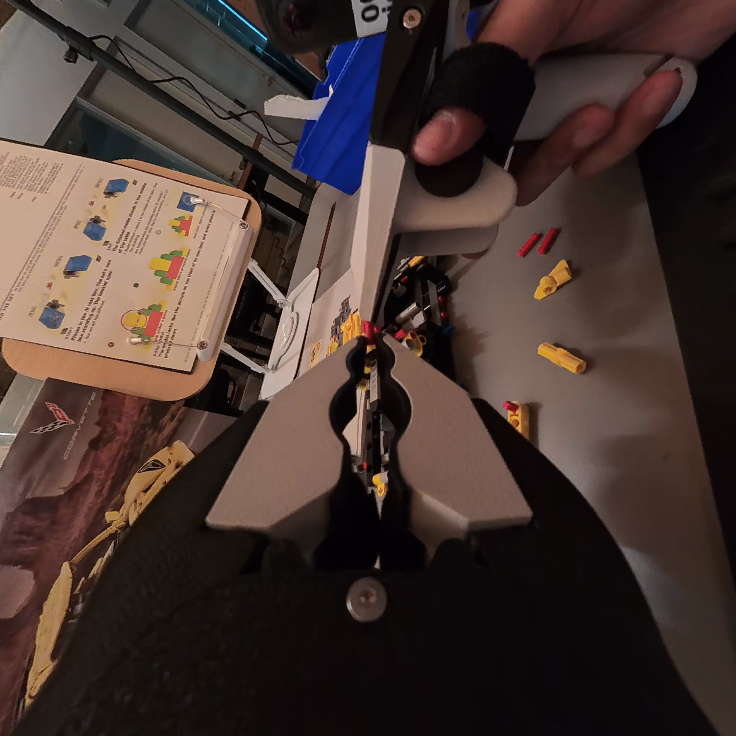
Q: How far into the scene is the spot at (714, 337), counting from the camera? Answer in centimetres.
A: Approximately 11.0 centimetres.
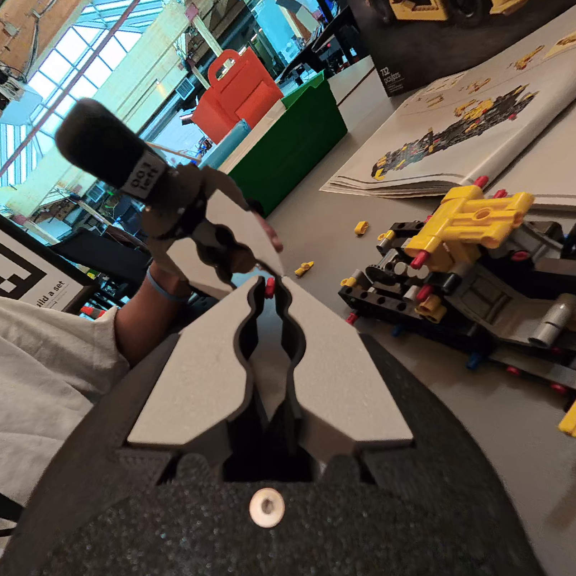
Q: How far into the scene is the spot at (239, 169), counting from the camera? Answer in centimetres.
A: Approximately 49.3 centimetres.
